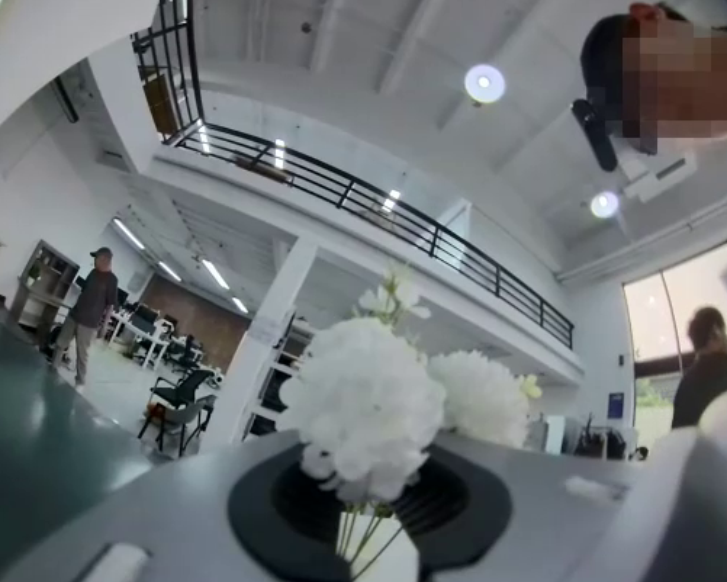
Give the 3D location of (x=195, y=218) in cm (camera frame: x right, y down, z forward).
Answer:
(-257.3, -118.0, 283.7)

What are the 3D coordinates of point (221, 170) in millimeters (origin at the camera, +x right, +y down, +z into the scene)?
(-1548, -1368, 2037)

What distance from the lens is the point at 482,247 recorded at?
359.4 centimetres

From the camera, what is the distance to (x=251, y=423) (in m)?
1.939

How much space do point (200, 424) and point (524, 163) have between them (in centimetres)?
709.3

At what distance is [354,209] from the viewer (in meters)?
2.930

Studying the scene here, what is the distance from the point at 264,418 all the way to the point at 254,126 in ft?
21.829

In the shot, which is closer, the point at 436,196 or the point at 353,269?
the point at 353,269

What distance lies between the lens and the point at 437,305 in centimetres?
244.7

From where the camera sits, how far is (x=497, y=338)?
2.645 meters

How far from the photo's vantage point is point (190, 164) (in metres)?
1.945

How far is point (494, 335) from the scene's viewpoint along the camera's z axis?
2.596 metres

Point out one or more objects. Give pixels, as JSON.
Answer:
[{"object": "big white flower heads", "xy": [364, 408]}]

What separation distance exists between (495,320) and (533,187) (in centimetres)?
357.9

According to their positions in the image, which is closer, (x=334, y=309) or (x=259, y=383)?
(x=259, y=383)

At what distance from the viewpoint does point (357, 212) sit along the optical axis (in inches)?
109.26

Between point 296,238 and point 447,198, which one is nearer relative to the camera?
point 296,238

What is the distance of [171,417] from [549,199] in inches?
284.72
